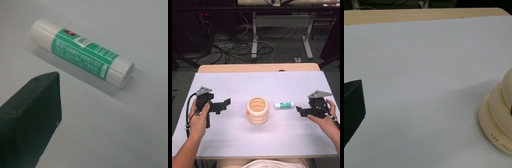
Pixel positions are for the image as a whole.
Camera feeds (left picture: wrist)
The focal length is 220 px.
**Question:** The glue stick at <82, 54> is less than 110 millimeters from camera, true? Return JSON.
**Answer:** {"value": false}

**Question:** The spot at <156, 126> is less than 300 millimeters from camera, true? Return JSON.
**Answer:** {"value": true}

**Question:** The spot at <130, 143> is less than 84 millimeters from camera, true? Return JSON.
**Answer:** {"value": false}

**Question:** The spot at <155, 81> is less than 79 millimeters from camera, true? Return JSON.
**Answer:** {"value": false}

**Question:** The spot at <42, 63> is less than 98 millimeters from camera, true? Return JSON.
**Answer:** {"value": false}

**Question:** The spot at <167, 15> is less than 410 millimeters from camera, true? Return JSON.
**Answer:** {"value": true}

